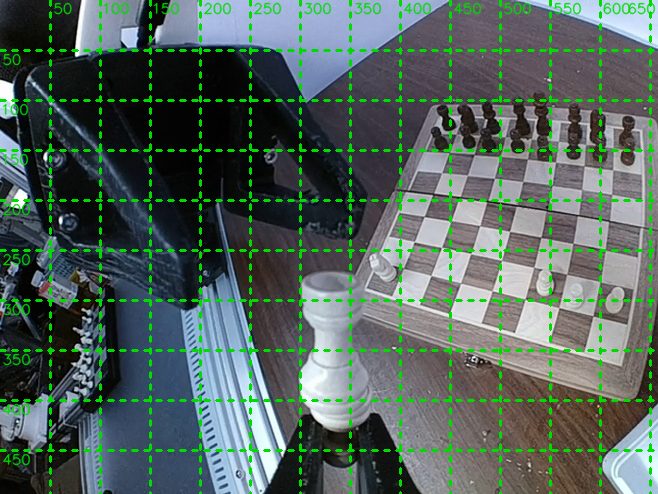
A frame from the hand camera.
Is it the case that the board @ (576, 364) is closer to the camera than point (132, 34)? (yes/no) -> no
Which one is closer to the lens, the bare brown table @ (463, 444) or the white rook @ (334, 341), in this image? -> the white rook
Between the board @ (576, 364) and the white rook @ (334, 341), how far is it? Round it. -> 24 cm
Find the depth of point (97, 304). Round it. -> 70 cm
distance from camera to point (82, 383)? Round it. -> 55 cm
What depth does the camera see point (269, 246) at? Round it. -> 50 cm
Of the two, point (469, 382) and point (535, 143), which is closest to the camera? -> point (469, 382)
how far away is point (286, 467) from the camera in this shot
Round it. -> 6 cm
